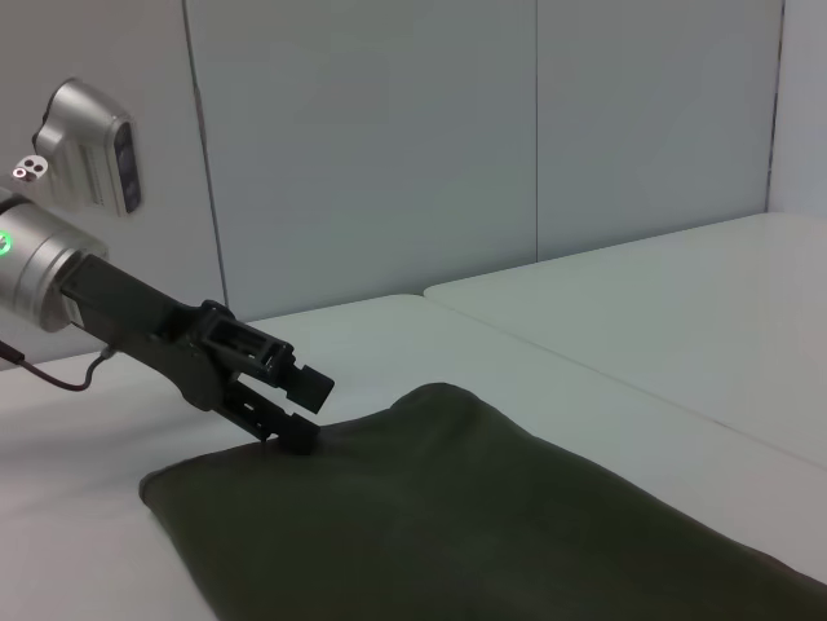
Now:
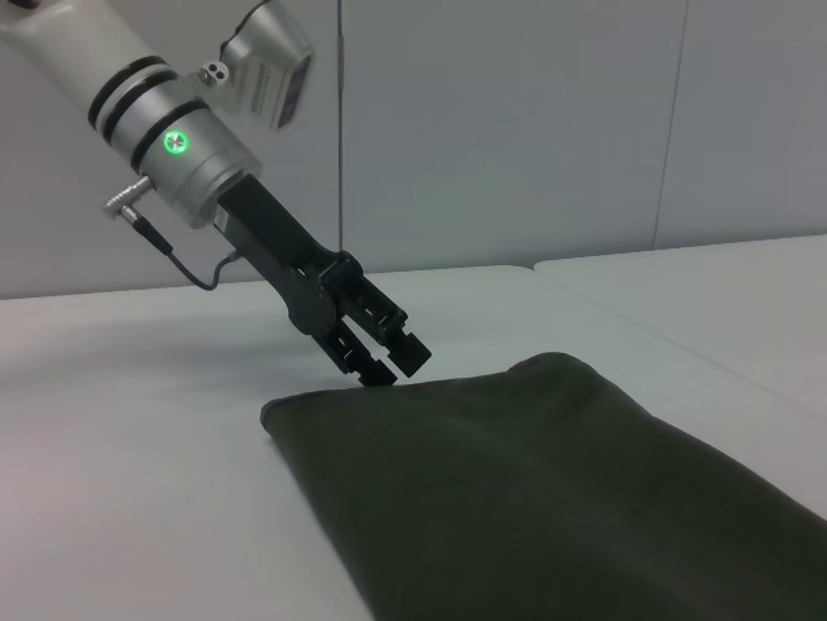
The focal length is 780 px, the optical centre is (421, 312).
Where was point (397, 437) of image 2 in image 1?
[276, 496]
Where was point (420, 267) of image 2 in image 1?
[309, 307]
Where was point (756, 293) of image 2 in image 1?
[631, 295]
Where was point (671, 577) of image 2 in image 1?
[546, 601]
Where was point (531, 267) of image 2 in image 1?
[421, 293]
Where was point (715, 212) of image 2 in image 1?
[589, 220]
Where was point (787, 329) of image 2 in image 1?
[659, 328]
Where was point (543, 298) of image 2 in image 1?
[430, 325]
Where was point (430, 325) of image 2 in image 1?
[318, 368]
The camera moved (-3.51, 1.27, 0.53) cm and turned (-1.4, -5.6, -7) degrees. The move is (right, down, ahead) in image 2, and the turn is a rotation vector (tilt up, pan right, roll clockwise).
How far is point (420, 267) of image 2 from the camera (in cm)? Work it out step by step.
Match in image 1: (309, 307)
Lens distortion: small
Without the rotation = (309, 307) rotated by (1.4, 5.6, 7) degrees = (388, 279)
Shift in x = 388 - 420 = -32 px
Pixels from centre = 388 - 421 = -33 px
Depth = (focal length × move right - pixels from centre × move ahead) / shift = (780 × (-3.51) - (-33) × 0.53) / (-32) = (-2737.8 - (-17.49)) / (-32) = -2720.31 / (-32) = 85.0 cm
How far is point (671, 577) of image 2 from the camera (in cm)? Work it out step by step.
Match in image 1: (546, 601)
Lens distortion: small
Without the rotation = (546, 601) rotated by (1.4, 5.6, 7) degrees = (588, 602)
Shift in x = 588 - 671 = -83 px
Pixels from centre = 588 - 421 = 167 px
Depth = (focal length × move right - pixels from centre × move ahead) / shift = (780 × (-3.51) - 167 × 0.53) / (-83) = (-2737.8 - 88.51) / (-83) = -2826.31 / (-83) = 34.1 cm
